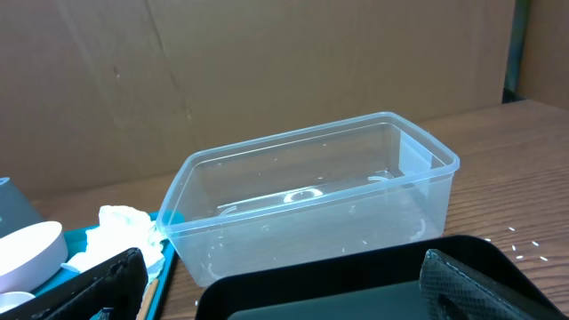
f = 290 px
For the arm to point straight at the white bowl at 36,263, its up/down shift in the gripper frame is 7.7 inches down.
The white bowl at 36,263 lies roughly 16.3 inches from the fingertips.
